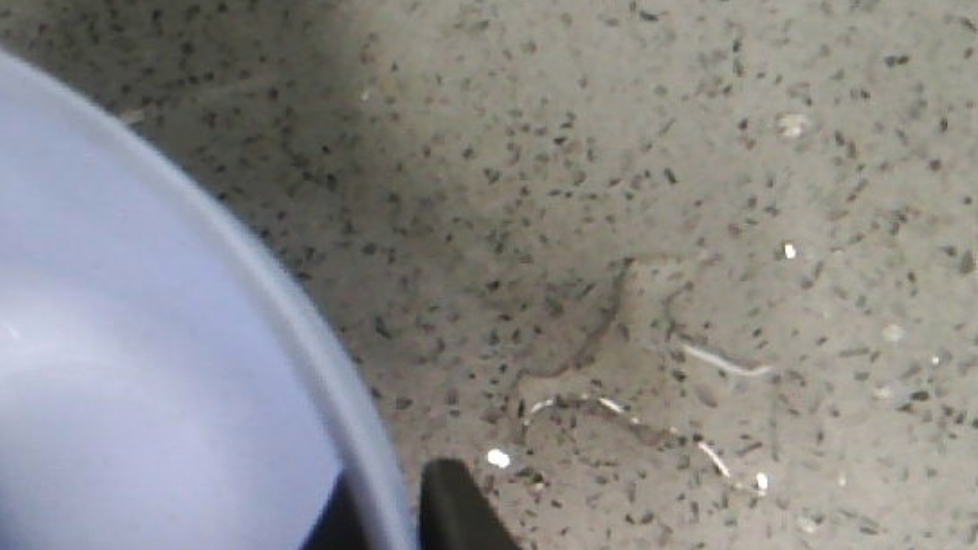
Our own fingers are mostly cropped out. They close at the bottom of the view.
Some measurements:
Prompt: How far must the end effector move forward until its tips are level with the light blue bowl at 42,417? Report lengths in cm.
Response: 2.9 centimetres

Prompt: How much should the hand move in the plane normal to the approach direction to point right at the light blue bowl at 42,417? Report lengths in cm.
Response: left 5.9 centimetres / up 0.2 centimetres

